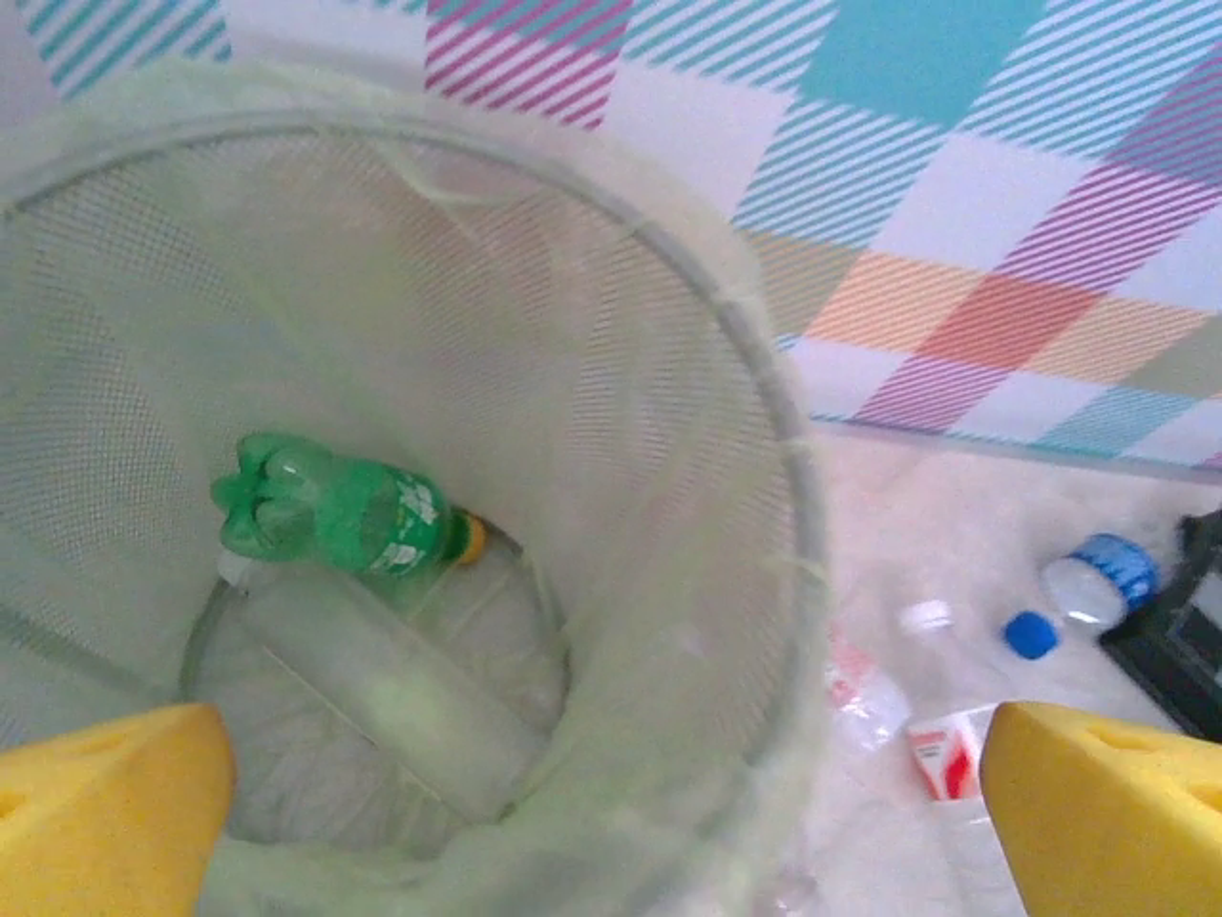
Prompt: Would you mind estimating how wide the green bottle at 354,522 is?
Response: 5.6 cm.

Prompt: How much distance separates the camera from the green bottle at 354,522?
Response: 38.1 cm.

